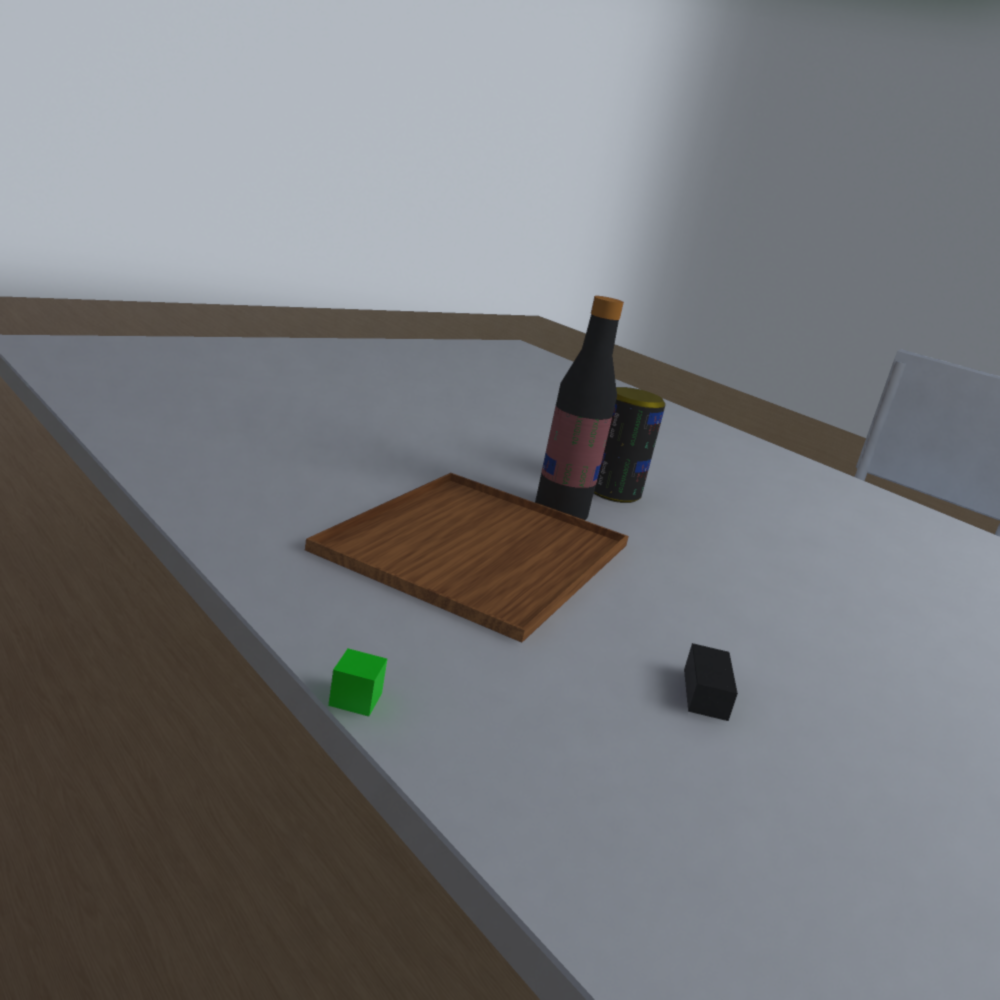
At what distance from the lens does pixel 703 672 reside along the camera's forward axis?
63.4 centimetres

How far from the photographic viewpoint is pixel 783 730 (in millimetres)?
628

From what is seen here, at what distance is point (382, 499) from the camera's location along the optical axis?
0.886 metres

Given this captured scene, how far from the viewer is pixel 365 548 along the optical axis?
30.29 inches

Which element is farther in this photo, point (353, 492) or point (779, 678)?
point (353, 492)

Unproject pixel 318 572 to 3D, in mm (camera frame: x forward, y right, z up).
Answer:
(719, -150, -60)

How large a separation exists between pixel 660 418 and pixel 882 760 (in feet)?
1.526

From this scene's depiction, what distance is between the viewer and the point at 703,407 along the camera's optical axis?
5062mm

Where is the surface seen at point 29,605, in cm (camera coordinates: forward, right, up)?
(198.6, -107.5, -24.1)

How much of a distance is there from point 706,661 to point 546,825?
0.211m

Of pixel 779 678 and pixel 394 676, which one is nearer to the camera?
pixel 394 676

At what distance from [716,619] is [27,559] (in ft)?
6.416

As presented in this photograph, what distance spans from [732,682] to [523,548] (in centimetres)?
26.4

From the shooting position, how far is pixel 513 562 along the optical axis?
2.618 ft

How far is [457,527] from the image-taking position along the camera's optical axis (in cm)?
84.8

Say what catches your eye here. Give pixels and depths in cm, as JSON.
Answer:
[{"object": "bottle", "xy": [582, 417], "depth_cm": 87.9}]

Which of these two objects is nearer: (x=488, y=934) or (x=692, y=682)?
(x=488, y=934)

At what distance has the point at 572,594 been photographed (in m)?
0.762
